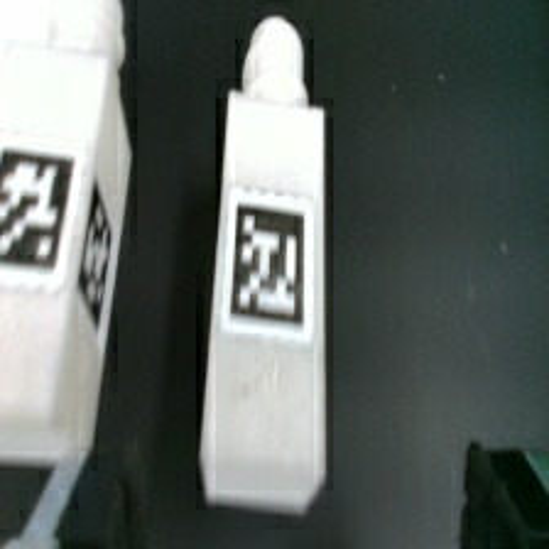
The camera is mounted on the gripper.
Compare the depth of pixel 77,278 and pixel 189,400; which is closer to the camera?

Pixel 77,278.

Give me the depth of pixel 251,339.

~10.0cm.

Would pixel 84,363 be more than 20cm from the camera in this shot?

No.

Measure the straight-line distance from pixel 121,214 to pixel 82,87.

~2.9cm.

